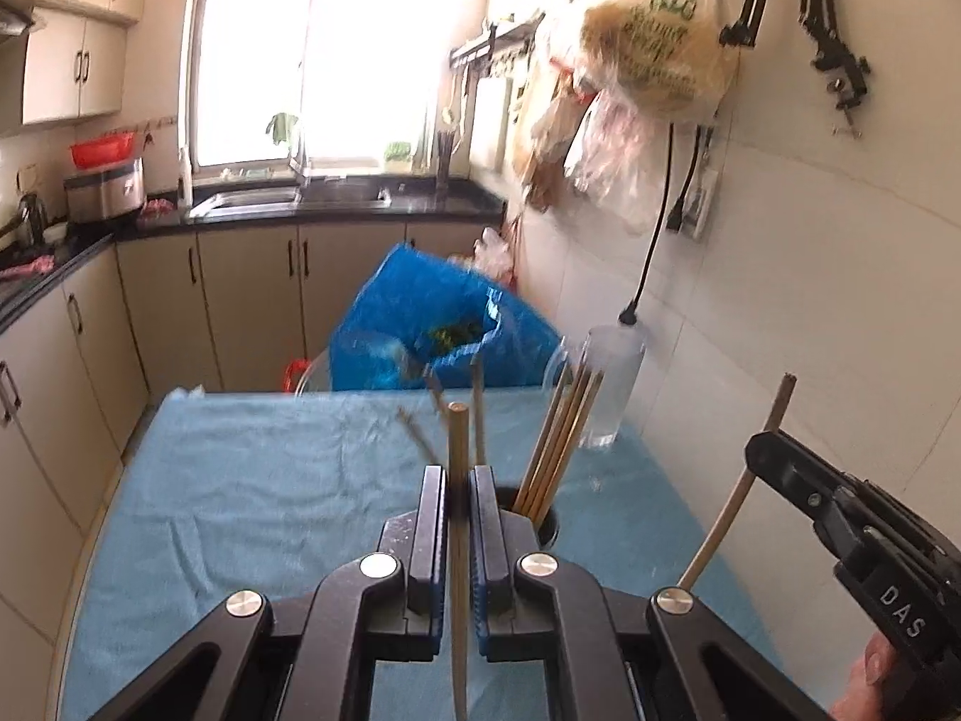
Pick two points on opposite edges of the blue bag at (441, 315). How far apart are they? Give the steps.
Actual span ≈ 38.6 cm
Opposite edges: (344, 318), (537, 314)
Span in pixels = sqrt((537 - 344)^2 + (318 - 314)^2) = 193 px
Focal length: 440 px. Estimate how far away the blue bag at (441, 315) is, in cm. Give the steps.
Depth = focal length * actual span / span in pixels = 440 * 38.6 / 193 = 88.0 cm
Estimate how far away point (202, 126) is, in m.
1.546
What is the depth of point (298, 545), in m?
0.398
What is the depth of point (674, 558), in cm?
42.2
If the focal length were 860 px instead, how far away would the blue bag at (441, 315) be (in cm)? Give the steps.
Depth = focal length * actual span / span in pixels = 860 * 38.6 / 193 = 172.0 cm
